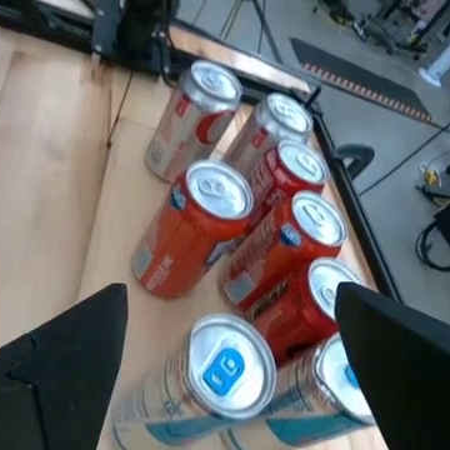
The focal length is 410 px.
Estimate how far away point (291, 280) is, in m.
0.299
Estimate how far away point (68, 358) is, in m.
0.069
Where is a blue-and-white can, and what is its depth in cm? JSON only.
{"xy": [208, 391], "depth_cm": 19.0}
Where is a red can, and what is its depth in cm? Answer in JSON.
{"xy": [199, 223], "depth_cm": 28.5}
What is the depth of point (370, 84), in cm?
337.9
